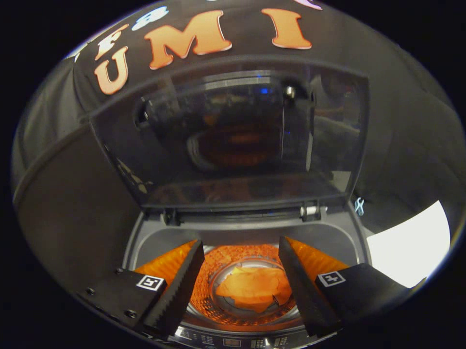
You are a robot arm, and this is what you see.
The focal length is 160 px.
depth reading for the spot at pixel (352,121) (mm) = 161
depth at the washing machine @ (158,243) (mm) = 249
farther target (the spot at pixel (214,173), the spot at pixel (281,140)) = spot at pixel (214,173)
